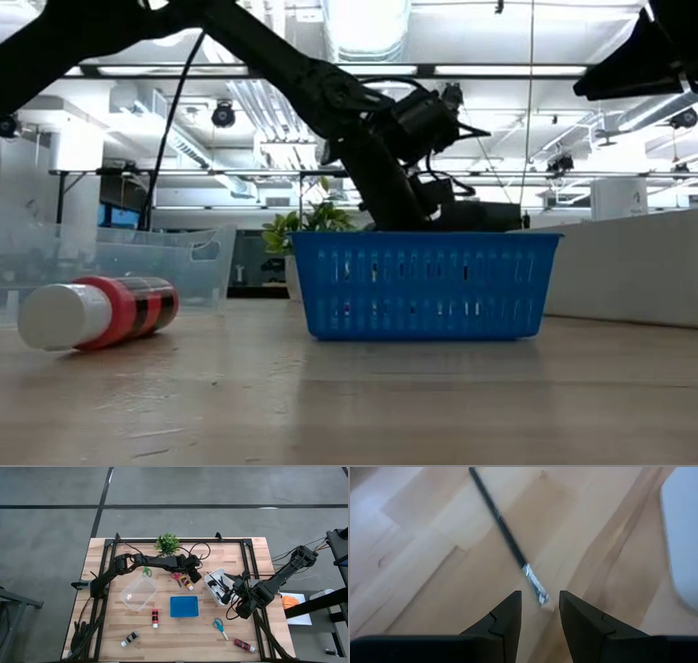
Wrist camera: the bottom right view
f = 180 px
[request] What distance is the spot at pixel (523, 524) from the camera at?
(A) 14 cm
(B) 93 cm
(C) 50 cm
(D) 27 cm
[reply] (A) 14 cm
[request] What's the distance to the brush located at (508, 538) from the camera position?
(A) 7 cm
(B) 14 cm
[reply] (B) 14 cm
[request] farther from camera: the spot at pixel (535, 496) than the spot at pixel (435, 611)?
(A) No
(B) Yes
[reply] (B) Yes
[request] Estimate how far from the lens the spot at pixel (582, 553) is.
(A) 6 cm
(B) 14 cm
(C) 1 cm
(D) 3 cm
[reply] (B) 14 cm
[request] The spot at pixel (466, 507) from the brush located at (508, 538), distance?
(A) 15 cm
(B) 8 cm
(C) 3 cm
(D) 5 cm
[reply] (D) 5 cm
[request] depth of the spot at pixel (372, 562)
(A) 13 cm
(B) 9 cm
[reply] (A) 13 cm
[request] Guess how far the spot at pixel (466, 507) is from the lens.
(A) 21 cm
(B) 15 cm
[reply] (B) 15 cm
